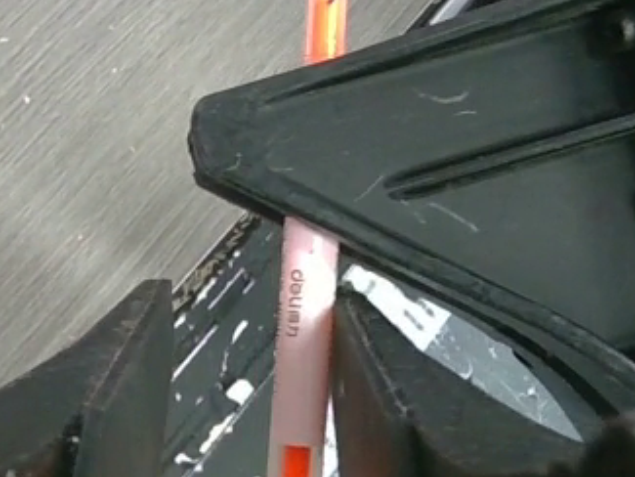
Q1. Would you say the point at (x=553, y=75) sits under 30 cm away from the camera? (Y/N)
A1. Y.

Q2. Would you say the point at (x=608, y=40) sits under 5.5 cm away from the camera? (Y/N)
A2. N.

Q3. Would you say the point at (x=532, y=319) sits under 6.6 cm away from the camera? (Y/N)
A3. N.

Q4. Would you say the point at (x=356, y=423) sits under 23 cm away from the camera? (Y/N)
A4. Y.

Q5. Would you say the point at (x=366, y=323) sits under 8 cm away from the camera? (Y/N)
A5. N.

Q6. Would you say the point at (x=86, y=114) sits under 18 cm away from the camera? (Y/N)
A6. N.

